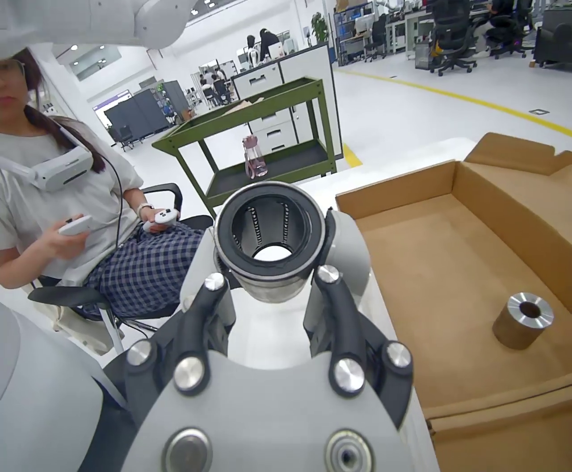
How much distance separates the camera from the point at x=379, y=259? Around 33.3 centimeters
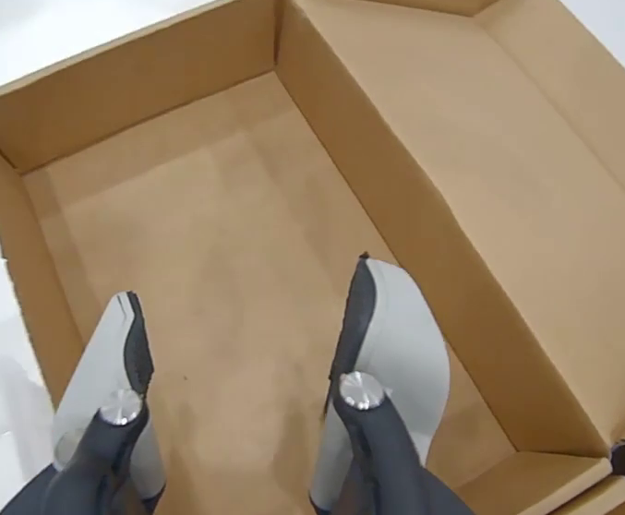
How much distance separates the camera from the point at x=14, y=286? Around 19.6 centimeters
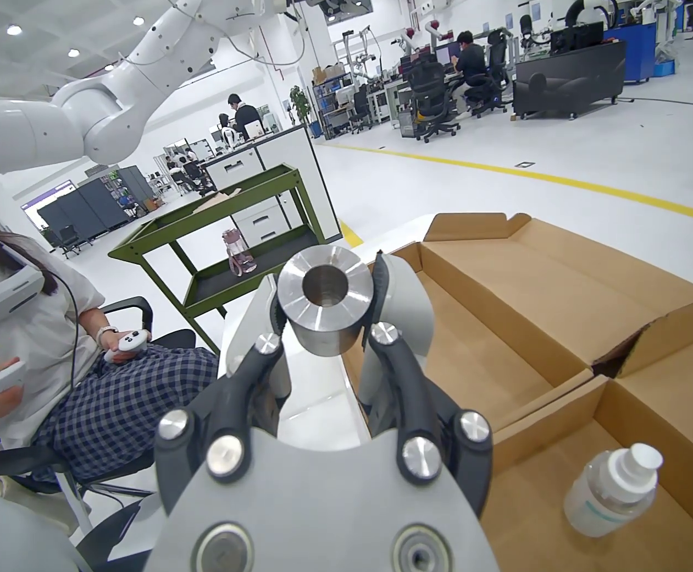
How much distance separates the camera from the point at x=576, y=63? Around 240.6 centimeters
